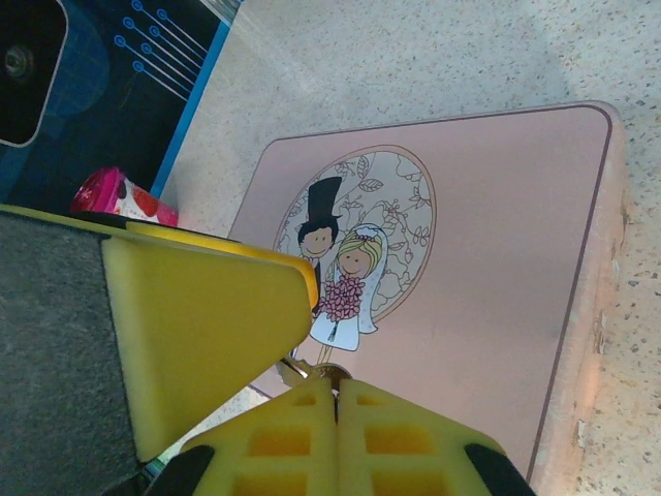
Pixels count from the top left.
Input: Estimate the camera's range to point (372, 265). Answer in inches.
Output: about 8.5 inches
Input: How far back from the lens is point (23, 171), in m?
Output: about 0.578 meters
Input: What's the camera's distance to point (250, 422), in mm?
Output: about 72 millimeters
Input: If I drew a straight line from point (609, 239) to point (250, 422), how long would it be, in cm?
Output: about 16.8 centimeters
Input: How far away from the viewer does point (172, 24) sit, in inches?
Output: about 28.6 inches
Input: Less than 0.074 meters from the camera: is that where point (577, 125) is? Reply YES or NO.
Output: NO
